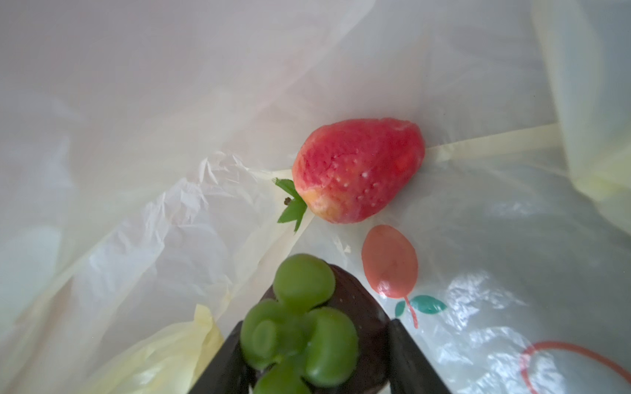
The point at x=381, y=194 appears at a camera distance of fourteen centimetres.
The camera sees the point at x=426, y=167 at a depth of fourteen centimetres.
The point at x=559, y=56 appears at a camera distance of ten centimetres.
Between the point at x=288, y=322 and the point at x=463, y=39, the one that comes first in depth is the point at x=288, y=322.
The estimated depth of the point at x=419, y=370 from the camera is seven centimetres.
